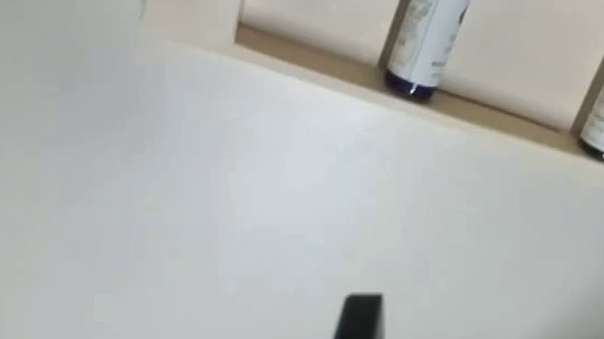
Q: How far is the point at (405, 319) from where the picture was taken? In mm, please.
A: Depth: 439 millimeters.
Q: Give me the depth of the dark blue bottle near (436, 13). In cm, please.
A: The dark blue bottle near (436, 13) sits about 34.3 centimeters away.
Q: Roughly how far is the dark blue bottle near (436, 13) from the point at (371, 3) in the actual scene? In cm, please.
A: That's roughly 3.2 centimeters.
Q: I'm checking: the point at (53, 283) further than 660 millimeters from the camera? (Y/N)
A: N
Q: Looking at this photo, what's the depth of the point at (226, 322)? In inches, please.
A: Roughly 17.2 inches.
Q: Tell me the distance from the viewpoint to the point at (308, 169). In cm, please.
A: The point at (308, 169) sits about 39.8 centimeters away.
